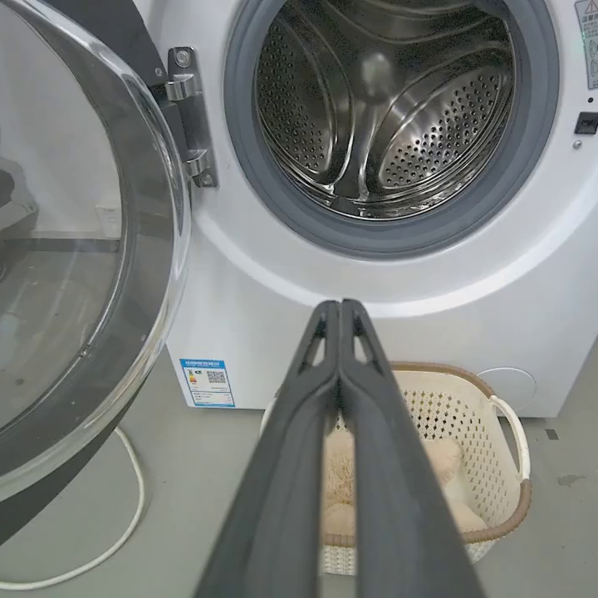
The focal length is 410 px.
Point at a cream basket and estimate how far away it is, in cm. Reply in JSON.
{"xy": [451, 401], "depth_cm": 59.0}
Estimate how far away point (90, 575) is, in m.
0.494
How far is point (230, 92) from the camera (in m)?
0.407
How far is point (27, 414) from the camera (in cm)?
29.0
